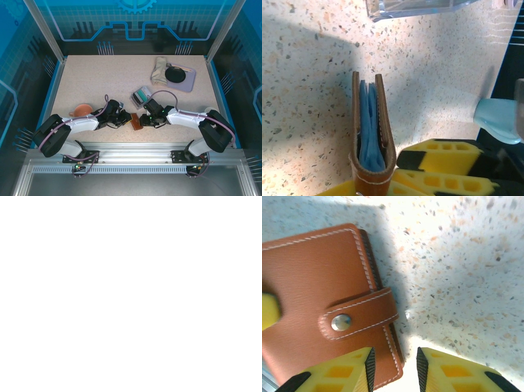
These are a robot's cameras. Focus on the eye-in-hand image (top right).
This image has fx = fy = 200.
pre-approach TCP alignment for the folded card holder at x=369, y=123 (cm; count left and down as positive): 0.1, -3.2
